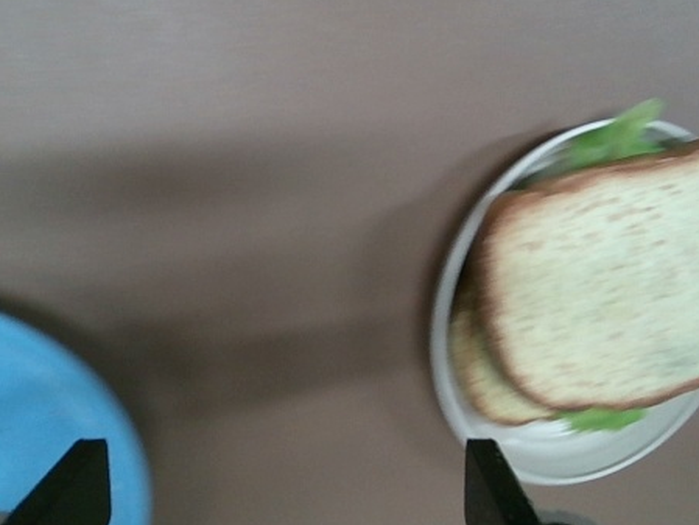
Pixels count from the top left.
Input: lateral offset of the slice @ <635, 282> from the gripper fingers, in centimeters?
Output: 14.6 centimeters to the right
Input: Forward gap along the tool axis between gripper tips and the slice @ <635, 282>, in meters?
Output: 0.104 meters
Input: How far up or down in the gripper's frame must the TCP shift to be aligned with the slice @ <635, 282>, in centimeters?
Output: 2.7 centimeters up
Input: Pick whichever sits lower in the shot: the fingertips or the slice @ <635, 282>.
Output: the fingertips
